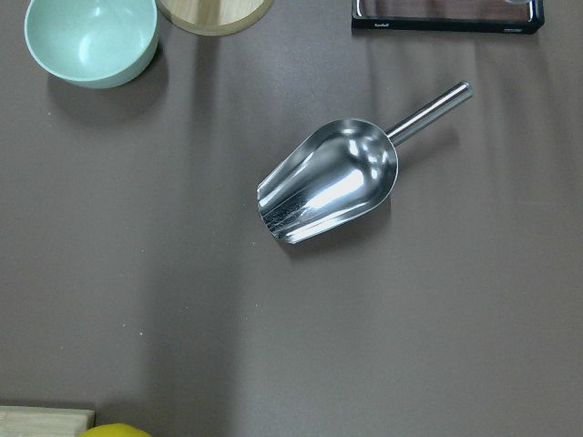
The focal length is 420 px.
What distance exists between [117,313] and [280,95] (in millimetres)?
287

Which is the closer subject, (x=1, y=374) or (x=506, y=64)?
(x=1, y=374)

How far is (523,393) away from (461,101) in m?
0.290

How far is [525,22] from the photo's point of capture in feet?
1.522

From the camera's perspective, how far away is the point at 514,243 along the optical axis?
1.421 feet

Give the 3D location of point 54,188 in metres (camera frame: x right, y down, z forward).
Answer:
(-0.254, -0.031, 0.448)

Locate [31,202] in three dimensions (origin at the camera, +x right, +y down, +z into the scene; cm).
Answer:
(-27.7, -1.5, 44.6)

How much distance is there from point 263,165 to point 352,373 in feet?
0.758

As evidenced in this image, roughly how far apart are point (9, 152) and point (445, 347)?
0.502 m

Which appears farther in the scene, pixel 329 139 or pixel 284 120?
pixel 284 120

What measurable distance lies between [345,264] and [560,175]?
24.9 cm

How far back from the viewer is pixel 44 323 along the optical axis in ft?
1.387

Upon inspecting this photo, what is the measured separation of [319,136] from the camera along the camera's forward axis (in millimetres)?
418

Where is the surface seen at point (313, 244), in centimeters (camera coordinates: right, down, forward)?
(2.2, 2.8, 43.5)

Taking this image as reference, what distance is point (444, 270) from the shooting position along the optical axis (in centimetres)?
42.9

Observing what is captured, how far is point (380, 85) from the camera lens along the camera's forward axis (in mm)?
467

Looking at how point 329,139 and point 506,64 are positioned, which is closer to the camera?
point 329,139

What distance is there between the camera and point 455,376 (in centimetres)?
41.0

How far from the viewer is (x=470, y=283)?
426 millimetres

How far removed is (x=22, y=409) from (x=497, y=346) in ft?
1.516

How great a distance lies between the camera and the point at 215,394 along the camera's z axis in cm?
40.9
